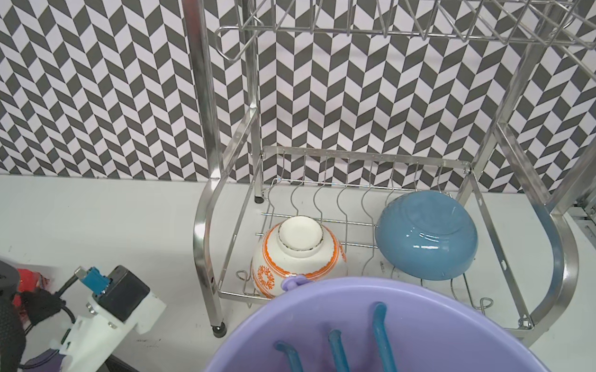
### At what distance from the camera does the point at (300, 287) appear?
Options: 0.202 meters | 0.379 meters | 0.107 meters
0.202 meters

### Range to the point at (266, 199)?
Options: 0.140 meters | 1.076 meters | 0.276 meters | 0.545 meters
0.545 meters

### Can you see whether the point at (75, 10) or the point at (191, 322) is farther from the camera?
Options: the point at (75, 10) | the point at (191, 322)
the point at (75, 10)

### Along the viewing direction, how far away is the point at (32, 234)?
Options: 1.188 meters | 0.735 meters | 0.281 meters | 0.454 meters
0.454 meters

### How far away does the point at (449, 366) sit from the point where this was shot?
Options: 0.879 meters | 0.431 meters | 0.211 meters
0.211 meters

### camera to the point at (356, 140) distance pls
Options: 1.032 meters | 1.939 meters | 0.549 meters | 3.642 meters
0.549 meters

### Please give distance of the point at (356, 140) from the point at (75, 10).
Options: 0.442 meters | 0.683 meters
0.442 meters

